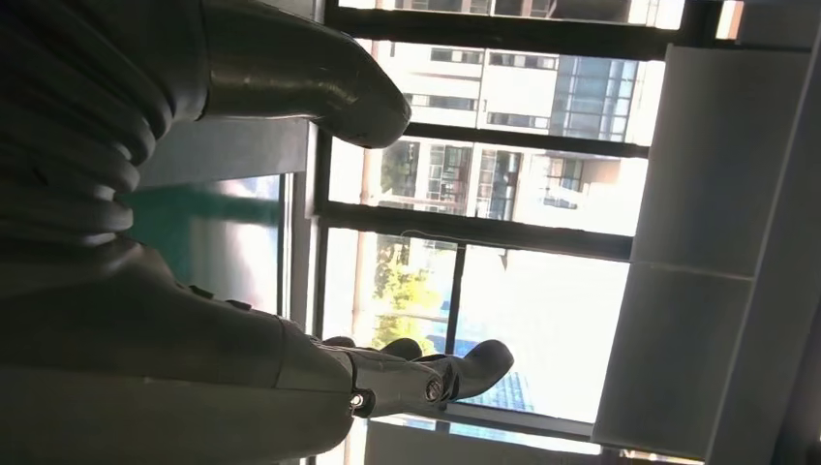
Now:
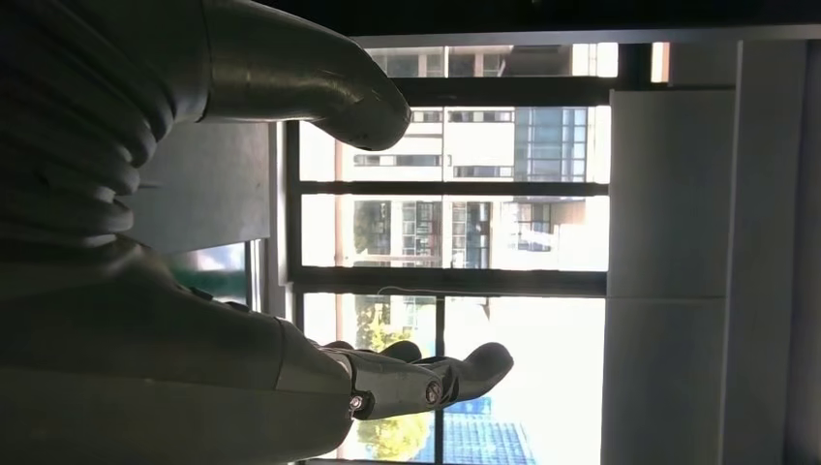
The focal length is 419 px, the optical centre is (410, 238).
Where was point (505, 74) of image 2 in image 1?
[555, 16]
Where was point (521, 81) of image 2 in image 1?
[571, 26]
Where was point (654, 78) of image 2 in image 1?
[720, 35]
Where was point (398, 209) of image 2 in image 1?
[426, 152]
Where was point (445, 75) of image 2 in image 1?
[491, 13]
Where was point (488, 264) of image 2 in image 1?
[511, 217]
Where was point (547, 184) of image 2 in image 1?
[583, 141]
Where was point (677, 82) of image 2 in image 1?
[746, 40]
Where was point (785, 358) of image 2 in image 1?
[800, 340]
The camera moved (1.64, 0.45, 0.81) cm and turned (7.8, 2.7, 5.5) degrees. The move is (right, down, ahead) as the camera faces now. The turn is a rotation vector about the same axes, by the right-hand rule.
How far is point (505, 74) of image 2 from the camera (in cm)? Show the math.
Same point in image 1: (555, 16)
Lens distortion: small
With the camera's turn undone = (555, 16) rotated by (-7.8, -2.7, -5.5) degrees = (508, 76)
Disparity in x = 508 - 505 = 3 px, too small to triangulate
Depth by eye ≈ 170.3 cm
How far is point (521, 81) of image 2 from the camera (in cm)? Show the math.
Same point in image 1: (571, 26)
Lens distortion: small
With the camera's turn undone = (571, 26) rotated by (-7.8, -2.7, -5.5) degrees = (523, 84)
Disparity in y = 84 - 81 = 3 px, too small to triangulate
Depth by eye ≈ 168.1 cm
